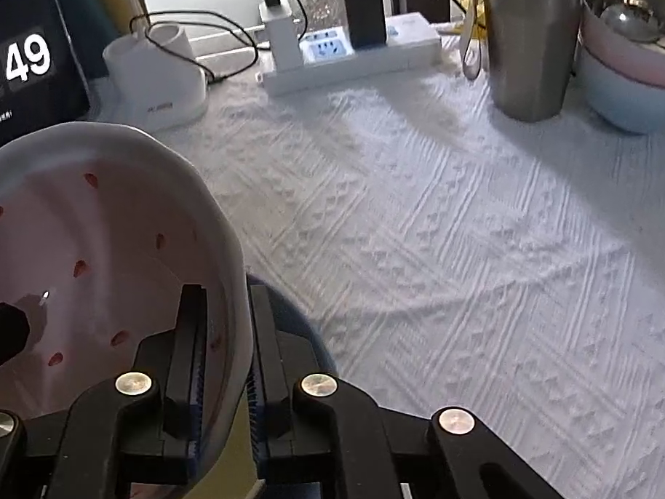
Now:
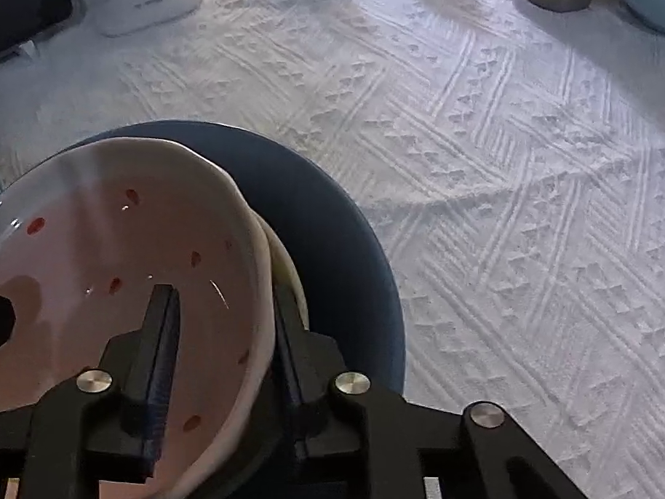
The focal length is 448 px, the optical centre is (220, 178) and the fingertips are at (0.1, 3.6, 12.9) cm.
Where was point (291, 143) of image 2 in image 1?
[281, 256]
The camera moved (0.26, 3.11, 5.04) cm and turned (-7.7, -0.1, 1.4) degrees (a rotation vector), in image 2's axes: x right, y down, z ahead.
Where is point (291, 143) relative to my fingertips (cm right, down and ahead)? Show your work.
Match in image 1: (281, 256)
Lens distortion: small
Without the rotation = (281, 256) rotated by (7.7, 0.1, -1.4) degrees = (282, 194)
Parallax in y = 194 - 143 = 51 px
Pixels from centre = 194 - 178 = 16 px
Depth = (focal length * move down - pixels from centre * move ahead) / parallax = (448 * 3.11 - 16 * 5.04) / 51 = (1393.28 - 80.64) / 51 = 1312.64 / 51 = 25.7 cm
Right of the camera = (x - centre x) * depth / focal length = (291 - 220) * 25.7 / 448 = 4.1 cm
Down from the camera = (y - centre y) * depth / focal length = (143 - 178) * 25.7 / 448 = -2.0 cm
Offset = (right, down, depth) - fingertips = (4.1, -2.0, 25.7) - (0.1, 3.6, 12.9) = (4.0, -5.6, 12.8) cm
If I closed now, would that point be between the fingertips? no
